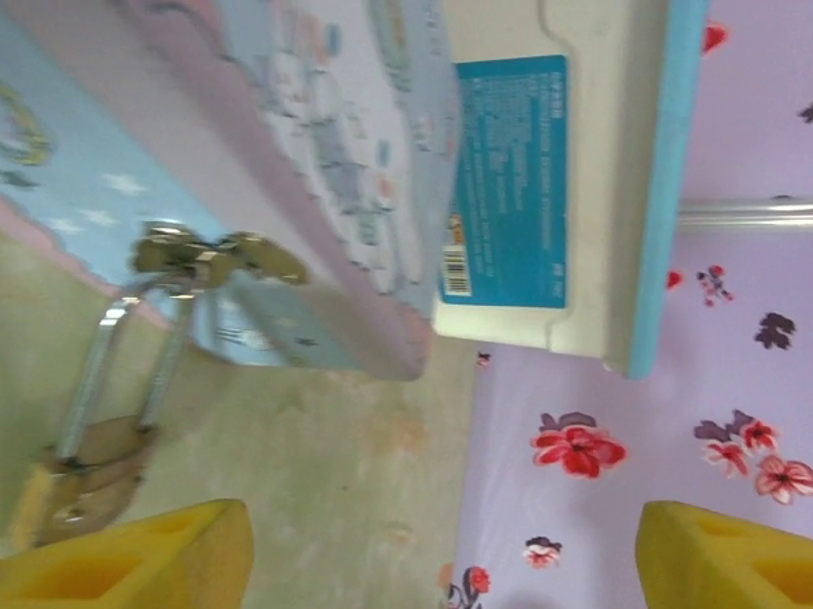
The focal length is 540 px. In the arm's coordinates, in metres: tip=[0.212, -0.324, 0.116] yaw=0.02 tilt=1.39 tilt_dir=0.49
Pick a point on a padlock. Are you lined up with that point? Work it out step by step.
Padlock: at (79, 471)
Where the gripper would land if lowered vertically: (60, 459)
Gap right in the picture: about 0.004 m
Gap up in the picture: about -0.003 m
Picture right, in the arm's axes = (cos(yaw), sin(yaw)) = (cos(0.02), sin(0.02)) = (1.000, 0.020)
Picture up, in the arm's axes = (-sin(yaw), cos(yaw)) = (-0.020, 1.000)
Move = gap right * picture right + gap up * picture up = 0.004 * (1.000, 0.020) + (-0.003) * (-0.020, 1.000) = (0.004, -0.003) m
Target = tip + move = (0.212, -0.324) + (0.004, -0.003) = (0.216, -0.327) m
Distance to move = sqrt(0.004^2 + (-0.003)^2) = 0.005 m
Lined up (within 0.02 m)? 0.005 < 0.02, so yes
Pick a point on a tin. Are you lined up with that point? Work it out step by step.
Tin: at (273, 164)
Where the gripper would land if lowered vertically: (60, 459)
Gap right in the picture: about -0.006 m, after correcting for the viewing angle (in raw pixels, the point is right of the landing spot)
Gap up in the picture: about 0.058 m
Picture right, in the arm's axes = (cos(yaw), sin(yaw)) = (cos(0.02), sin(0.02)) = (1.000, 0.020)
Picture up, in the arm's axes = (-sin(yaw), cos(yaw)) = (-0.020, 1.000)
Move = gap right * picture right + gap up * picture up = -0.006 * (1.000, 0.020) + 0.058 * (-0.020, 1.000) = (-0.007, 0.058) m
Target = tip + move = (0.212, -0.324) + (-0.007, 0.058) = (0.205, -0.266) m
Distance to move = sqrt((-0.007)^2 + 0.058^2) = 0.058 m
Lined up (within 0.02 m)? 0.058 >= 0.02, so no
